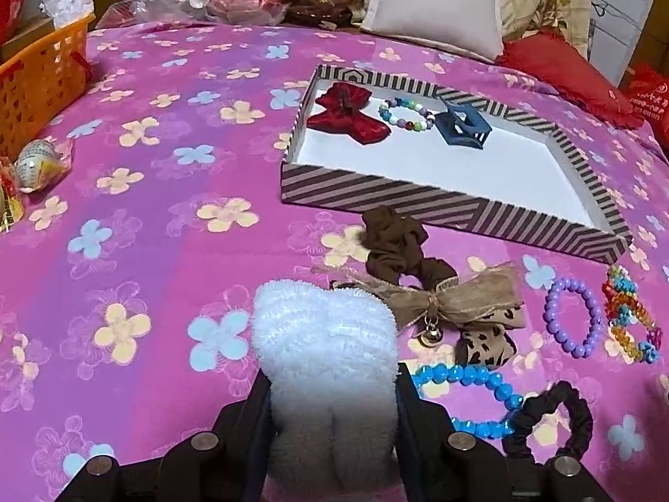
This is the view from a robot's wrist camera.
> If the black scrunchie at (560,394) and the fluffy white scrunchie at (326,351) were packed in a box in reverse order from how the photo shows them, which side would the black scrunchie at (560,394) be on, left or right?
[1] right
[2] left
2
> Is it correct to say that the fluffy white scrunchie at (326,351) sits nearer to the camera than the black scrunchie at (560,394)?
[1] no
[2] yes
2
> If this photo were flipped top to bottom, would the fluffy white scrunchie at (326,351) appear to the right or left of the black scrunchie at (560,394)?
[1] right
[2] left
2
